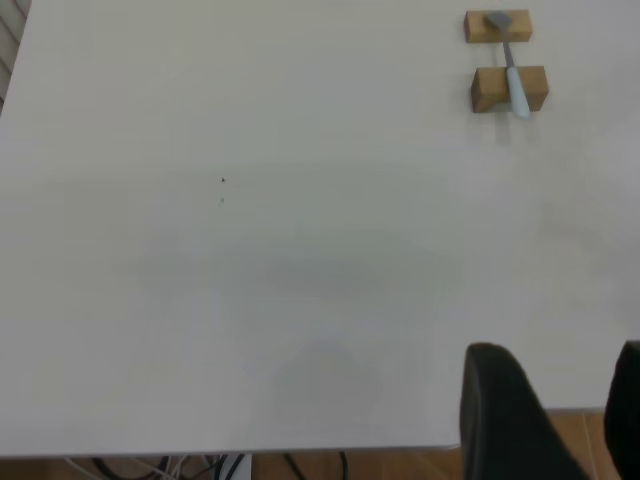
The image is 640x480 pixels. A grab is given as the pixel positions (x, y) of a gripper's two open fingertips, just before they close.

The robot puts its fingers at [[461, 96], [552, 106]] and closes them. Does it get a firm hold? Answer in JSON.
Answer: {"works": true}

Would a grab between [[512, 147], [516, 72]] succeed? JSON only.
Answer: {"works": true}

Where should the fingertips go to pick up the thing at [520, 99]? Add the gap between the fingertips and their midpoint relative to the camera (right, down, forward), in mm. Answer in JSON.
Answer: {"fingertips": [[458, 95], [548, 120]], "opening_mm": 82, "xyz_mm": [158, -126, 555]}

